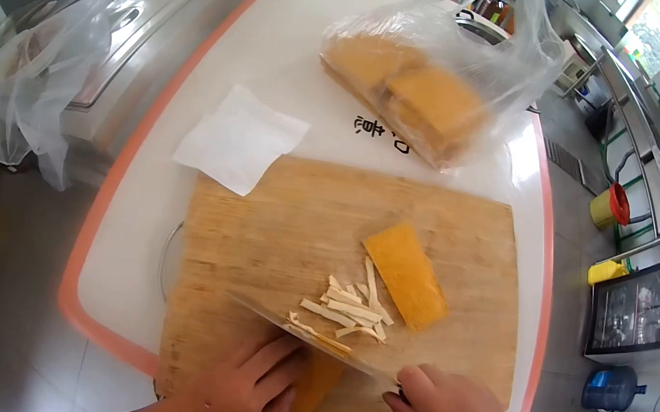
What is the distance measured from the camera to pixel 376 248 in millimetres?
359

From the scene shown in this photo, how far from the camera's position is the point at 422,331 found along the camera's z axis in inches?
13.11

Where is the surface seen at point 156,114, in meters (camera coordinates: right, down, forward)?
(-0.289, -0.163, 0.424)

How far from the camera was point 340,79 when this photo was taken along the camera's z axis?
0.479 metres

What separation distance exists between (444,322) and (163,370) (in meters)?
0.356

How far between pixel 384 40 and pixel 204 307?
0.392 metres

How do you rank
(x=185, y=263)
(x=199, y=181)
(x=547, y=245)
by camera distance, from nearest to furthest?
(x=185, y=263)
(x=199, y=181)
(x=547, y=245)

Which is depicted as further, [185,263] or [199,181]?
[199,181]

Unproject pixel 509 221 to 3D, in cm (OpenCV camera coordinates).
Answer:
(29.9, 1.9, 42.7)

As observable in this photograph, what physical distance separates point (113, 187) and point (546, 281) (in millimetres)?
740

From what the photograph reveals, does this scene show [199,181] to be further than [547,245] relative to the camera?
No

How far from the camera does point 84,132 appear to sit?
0.327 meters

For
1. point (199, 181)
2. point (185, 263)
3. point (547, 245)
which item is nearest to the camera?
point (185, 263)

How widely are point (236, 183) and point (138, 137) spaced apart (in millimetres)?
215

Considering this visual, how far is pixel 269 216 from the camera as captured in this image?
359 millimetres

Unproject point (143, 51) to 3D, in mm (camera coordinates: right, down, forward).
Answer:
(-334, -300, 417)

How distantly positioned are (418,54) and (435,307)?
0.314 meters

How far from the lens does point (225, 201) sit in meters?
0.357

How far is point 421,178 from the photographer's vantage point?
431 mm

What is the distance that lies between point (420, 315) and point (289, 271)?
16.8cm

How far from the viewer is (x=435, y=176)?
1.449 feet

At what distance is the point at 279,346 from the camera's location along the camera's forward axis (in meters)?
0.266

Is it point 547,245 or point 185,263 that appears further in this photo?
point 547,245
